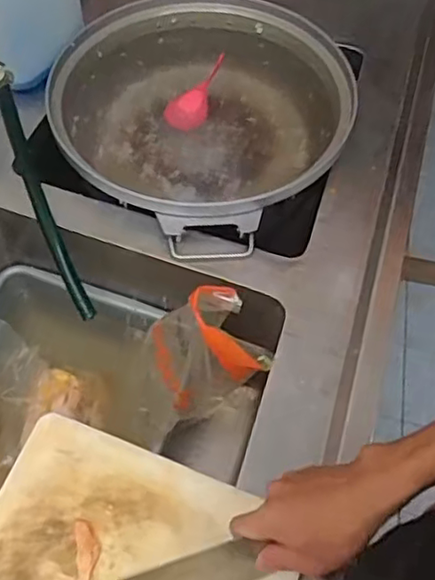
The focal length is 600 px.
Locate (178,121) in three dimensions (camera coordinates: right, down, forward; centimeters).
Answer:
(-6.3, -27.3, 93.0)

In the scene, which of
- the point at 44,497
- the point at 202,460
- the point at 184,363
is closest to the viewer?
the point at 44,497

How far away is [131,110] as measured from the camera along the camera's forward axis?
979 millimetres

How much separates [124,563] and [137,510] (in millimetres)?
46

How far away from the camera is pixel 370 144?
87.9cm

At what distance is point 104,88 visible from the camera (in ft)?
3.159

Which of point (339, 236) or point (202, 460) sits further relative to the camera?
point (202, 460)

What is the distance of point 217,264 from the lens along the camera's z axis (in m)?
0.787

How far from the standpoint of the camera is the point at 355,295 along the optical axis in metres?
0.800

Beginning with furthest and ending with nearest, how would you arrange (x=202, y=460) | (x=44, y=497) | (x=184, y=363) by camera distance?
1. (x=202, y=460)
2. (x=184, y=363)
3. (x=44, y=497)

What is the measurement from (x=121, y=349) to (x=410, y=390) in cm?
91.0

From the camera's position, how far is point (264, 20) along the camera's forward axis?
977 millimetres

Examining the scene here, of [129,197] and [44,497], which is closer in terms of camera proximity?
[44,497]

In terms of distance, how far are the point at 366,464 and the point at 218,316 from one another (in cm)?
29.4

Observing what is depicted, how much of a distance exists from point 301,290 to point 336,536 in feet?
1.062

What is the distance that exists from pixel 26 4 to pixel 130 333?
521 millimetres

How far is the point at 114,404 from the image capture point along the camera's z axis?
3.188 ft

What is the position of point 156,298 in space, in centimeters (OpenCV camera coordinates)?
(-9.5, 0.9, 93.0)

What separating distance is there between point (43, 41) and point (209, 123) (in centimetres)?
29.7

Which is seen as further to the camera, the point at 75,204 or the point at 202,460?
the point at 202,460

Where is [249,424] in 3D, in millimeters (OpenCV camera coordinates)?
(46, 203, 1006)

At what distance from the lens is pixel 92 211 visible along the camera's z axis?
82.5 cm

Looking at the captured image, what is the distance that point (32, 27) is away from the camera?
0.833 m
